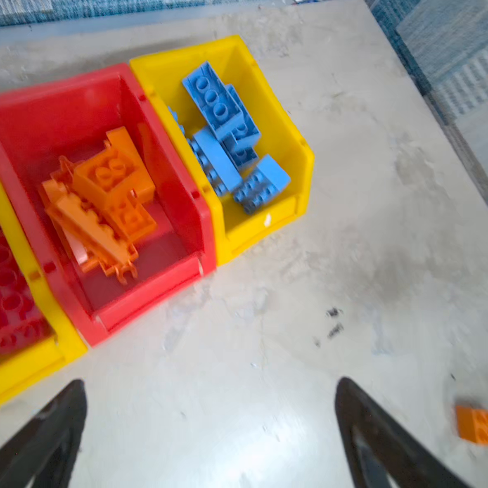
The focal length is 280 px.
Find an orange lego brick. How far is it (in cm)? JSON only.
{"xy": [479, 425], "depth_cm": 30.8}
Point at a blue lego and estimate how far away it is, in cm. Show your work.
Position in the image: (268, 181)
Opposite edges: (249, 175), (272, 199)
Size in the image = sqrt((272 - 249)**2 + (199 - 175)**2) = 33 px
Real size ~ 3.1 cm
Depth = focal length * real size / size in the image = 280 * 3.1 / 33 = 26.3 cm
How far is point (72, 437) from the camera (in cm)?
7.5
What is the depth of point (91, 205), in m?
0.23
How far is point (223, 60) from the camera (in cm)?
27.5
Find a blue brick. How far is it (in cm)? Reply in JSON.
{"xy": [221, 172], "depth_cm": 27.5}
